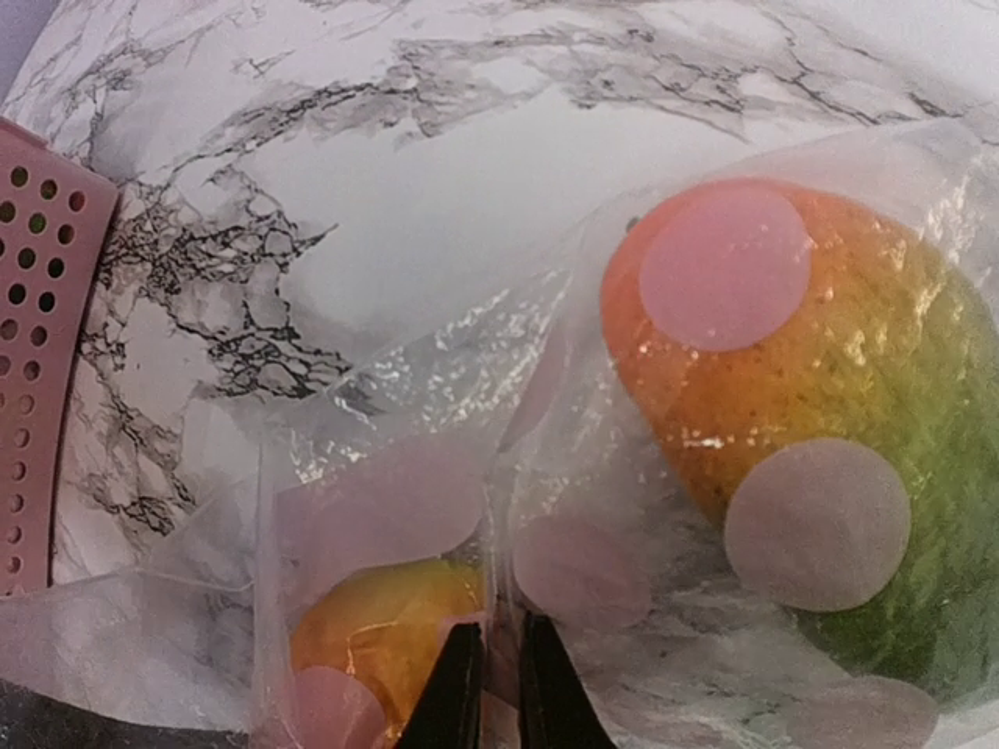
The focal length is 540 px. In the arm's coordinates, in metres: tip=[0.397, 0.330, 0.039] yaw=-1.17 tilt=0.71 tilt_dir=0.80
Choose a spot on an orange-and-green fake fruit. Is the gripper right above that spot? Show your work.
Orange-and-green fake fruit: pixel (782, 320)
Going straight down, the gripper lands at: (534, 605)
Error right in the image ≈ 0.050 m
Error up in the image ≈ 0.053 m
Image right, in the arm's axes = (cos(yaw), sin(yaw)) = (cos(-1.17), sin(-1.17)) = (0.390, -0.921)
Image up, in the arm's axes = (-sin(yaw), cos(yaw)) = (0.921, 0.390)
Move = error right × image right + error up × image up = 0.050 × (0.390, -0.921) + 0.053 × (0.921, 0.390) = (0.068, -0.025) m
Goal = tip + move = (0.397, 0.330) + (0.068, -0.025) = (0.465, 0.305) m
Length of the move = √(0.068² + (-0.025)²) = 0.072 m
Lined up (within 0.02 m)? 0.072 ≥ 0.02, so no
